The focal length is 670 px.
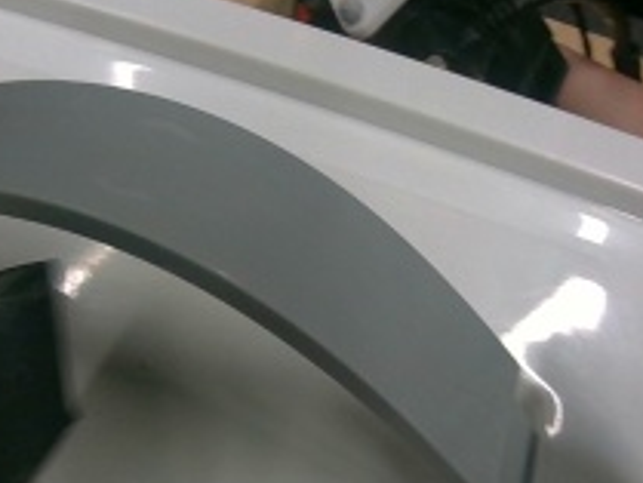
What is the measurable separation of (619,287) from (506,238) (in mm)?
26

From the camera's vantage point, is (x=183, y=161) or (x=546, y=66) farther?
(x=546, y=66)

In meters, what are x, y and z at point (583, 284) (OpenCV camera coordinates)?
(0.055, 0.009, 0.142)

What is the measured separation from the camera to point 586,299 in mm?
140

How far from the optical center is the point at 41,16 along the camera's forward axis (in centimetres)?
15.7

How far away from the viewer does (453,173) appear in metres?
0.152

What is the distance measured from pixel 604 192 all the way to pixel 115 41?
0.117 metres

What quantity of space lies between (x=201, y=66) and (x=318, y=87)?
0.028 metres

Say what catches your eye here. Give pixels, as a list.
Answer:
- curved grey plastic handle (167, 226)

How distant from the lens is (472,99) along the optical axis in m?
0.155

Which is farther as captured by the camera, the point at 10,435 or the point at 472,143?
the point at 472,143

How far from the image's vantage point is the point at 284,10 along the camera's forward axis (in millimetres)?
362

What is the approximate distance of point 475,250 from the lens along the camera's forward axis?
14.3 centimetres

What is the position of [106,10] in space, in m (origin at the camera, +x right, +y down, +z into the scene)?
(-0.049, -0.052, 0.153)

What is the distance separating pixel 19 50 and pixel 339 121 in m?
0.075

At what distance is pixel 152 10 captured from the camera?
155 mm

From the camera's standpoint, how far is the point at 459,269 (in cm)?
14.0

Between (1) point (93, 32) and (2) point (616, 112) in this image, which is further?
(2) point (616, 112)
